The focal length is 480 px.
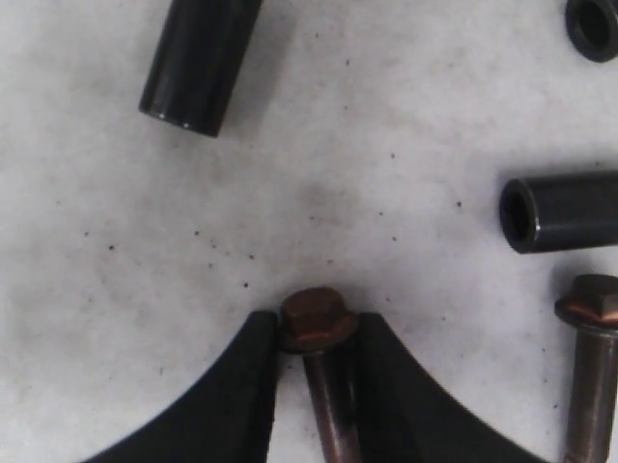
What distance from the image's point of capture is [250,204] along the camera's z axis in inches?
4.52

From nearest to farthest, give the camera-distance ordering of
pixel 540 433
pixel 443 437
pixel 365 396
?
pixel 443 437
pixel 365 396
pixel 540 433

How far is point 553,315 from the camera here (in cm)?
12.1

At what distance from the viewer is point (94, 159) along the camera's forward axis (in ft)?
0.369

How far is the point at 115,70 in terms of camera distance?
11.0cm

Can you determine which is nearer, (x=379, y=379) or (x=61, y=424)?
(x=379, y=379)

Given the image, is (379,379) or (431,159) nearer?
(379,379)

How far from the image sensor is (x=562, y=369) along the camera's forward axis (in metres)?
0.122

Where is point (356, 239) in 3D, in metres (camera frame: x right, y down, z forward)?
(0.012, 0.007, 0.117)

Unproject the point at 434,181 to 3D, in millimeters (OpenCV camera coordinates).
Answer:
(30, -7, 116)

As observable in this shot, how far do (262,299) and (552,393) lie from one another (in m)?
0.078

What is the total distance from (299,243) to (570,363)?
2.96 inches

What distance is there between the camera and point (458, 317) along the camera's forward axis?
0.120 metres

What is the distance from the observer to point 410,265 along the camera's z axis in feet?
0.387

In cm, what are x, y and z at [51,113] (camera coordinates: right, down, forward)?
(-5.9, -2.2, 11.1)

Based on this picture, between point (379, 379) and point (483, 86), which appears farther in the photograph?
point (483, 86)

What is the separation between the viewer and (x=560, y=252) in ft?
0.390

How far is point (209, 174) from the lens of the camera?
114 millimetres

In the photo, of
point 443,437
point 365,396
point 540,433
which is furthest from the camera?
point 540,433

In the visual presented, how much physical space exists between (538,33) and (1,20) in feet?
0.402

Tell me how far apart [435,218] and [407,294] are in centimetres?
2.0

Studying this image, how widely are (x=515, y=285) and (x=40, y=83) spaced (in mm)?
123

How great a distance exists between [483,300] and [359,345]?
1.42 inches
